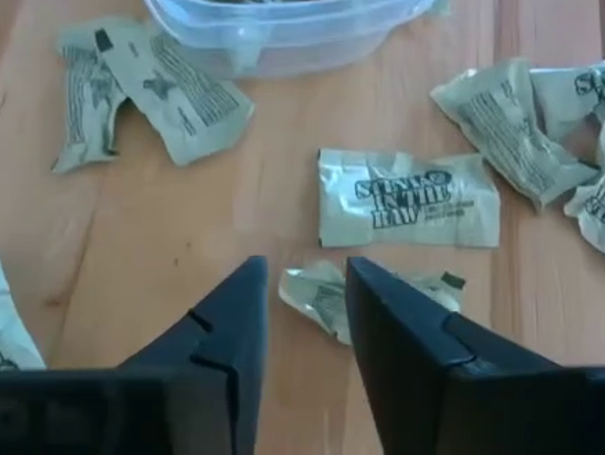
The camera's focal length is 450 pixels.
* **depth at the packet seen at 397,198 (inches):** 5.9
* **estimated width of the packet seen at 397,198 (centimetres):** 3.0
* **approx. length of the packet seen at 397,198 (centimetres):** 6.1
